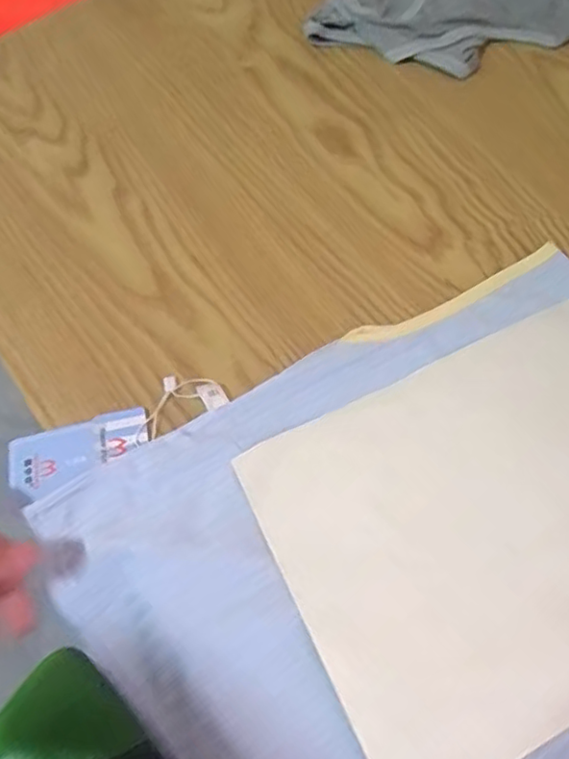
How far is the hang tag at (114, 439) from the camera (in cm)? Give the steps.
Endpoints: (9, 487), (218, 383)
Actual size ≈ 13.6 cm
Apparent size = √((218 - 9)² + (487 - 383)²) = 233 px
Focal length ≈ 610 px
Distance = focal length × actual size / apparent size = 610 × 13.6 / 233 = 35.6 cm
